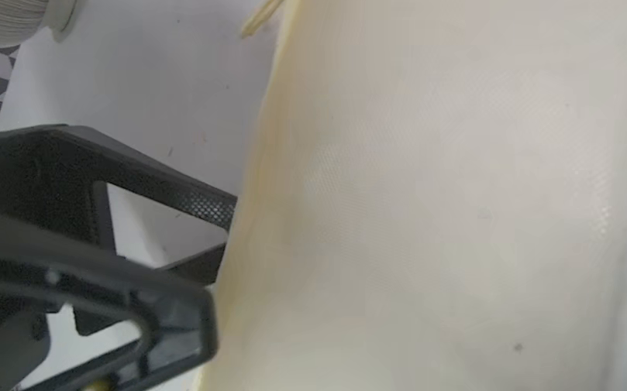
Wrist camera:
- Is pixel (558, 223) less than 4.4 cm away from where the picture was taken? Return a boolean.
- false
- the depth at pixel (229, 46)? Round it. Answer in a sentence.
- The camera sees pixel (229, 46) at a depth of 22 cm.
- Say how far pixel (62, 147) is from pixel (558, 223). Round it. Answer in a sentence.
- The vector from pixel (62, 147) to pixel (558, 223) has a length of 15 cm.
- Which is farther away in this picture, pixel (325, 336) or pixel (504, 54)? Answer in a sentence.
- When pixel (325, 336) and pixel (504, 54) are compared by camera distance, the farther is pixel (325, 336).
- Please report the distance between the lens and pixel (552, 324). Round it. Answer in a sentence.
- The distance from the camera to pixel (552, 324) is 10 cm.
